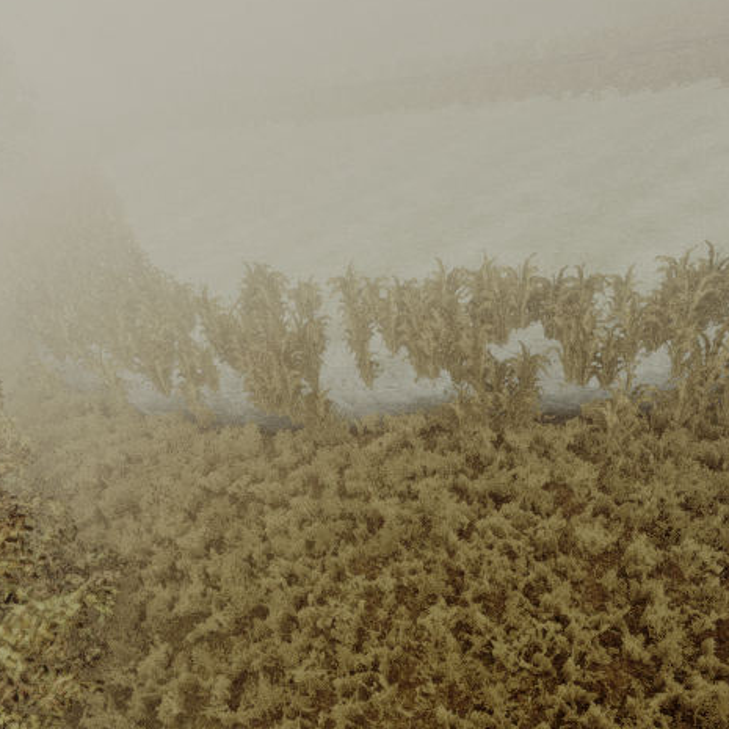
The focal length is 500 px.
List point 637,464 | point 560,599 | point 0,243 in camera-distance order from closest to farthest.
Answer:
point 560,599 < point 637,464 < point 0,243

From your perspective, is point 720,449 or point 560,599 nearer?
point 560,599

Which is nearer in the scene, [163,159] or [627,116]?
[627,116]

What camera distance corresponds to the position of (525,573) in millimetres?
7283

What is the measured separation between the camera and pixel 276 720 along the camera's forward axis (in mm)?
6193

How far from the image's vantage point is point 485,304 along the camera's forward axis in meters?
11.5

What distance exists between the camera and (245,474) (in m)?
9.90

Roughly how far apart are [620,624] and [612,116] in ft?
85.5

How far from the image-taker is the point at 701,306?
10.7 metres

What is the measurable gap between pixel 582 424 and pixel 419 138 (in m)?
24.9

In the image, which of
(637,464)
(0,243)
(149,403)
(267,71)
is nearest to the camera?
(637,464)

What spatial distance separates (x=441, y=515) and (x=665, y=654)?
10.6 ft

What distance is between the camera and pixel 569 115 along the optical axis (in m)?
27.7

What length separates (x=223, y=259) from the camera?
68.4 feet

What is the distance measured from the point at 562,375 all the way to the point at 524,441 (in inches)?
106

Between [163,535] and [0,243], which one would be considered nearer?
[163,535]

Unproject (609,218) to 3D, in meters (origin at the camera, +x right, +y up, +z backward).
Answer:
(7.99, 4.72, -17.66)

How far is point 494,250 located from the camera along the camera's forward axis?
1729 cm

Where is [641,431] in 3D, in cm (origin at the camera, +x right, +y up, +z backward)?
(480, -122, -906)

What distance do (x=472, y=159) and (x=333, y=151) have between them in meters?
9.85

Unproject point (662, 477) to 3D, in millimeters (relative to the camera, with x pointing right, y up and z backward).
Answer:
(4743, -1850, -8306)

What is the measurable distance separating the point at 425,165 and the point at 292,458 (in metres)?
20.3
